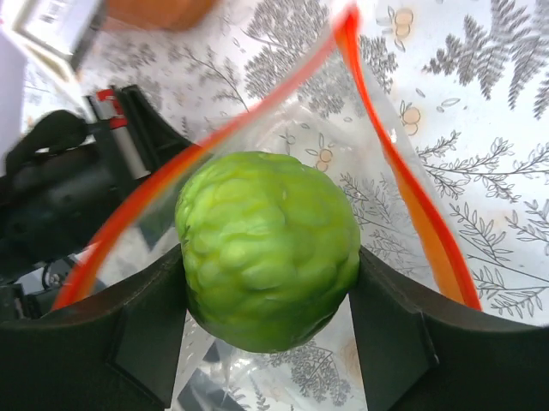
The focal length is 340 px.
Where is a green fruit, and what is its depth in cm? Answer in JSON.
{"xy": [268, 229], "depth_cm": 10.0}
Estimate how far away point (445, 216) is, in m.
0.196
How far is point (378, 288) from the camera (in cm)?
10.0
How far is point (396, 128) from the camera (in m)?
0.209
